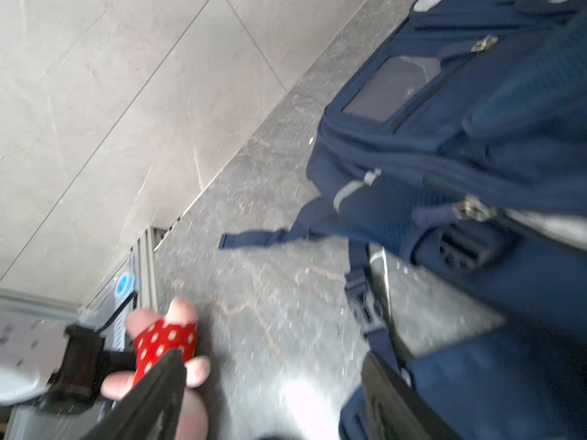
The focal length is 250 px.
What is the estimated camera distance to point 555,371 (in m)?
0.15

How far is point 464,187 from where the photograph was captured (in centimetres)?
16.5

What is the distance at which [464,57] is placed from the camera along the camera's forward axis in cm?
22.5

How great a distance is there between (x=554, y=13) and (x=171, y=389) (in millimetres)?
337

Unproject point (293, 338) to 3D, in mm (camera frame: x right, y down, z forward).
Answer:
(-2, 119, 265)

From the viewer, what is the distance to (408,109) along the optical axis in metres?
0.22

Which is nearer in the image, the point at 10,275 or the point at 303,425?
the point at 303,425

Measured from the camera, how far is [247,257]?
0.35m

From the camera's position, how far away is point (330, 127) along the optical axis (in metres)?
0.28

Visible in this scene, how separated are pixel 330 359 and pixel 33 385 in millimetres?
305

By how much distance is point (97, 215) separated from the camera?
512mm

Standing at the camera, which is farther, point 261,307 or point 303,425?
point 261,307

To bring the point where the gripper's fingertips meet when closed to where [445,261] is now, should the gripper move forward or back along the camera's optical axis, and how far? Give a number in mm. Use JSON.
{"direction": "forward", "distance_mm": 72}

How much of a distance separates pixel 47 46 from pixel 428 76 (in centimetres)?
52.6

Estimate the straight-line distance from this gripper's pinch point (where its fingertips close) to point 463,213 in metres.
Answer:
0.14

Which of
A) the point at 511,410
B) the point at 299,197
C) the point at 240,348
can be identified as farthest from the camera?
the point at 299,197

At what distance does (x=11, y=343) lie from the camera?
0.23 m

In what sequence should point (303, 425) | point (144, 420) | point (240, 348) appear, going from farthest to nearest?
point (240, 348)
point (303, 425)
point (144, 420)

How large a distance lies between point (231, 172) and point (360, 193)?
1.025 ft

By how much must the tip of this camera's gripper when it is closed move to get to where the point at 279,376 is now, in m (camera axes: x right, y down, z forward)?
(-0.007, 0.102, 0.162)

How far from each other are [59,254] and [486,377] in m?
0.74

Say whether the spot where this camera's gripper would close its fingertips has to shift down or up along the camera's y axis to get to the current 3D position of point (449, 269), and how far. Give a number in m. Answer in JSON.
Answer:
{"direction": "up", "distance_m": 0.021}

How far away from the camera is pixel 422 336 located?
8.17 inches

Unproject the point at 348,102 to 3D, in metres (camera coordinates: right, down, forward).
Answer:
(0.061, -0.126, 0.288)

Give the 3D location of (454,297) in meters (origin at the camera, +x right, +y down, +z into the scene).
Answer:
(0.127, 0.057, 0.207)

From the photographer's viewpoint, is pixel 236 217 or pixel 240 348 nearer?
pixel 240 348

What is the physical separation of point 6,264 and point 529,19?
869 mm
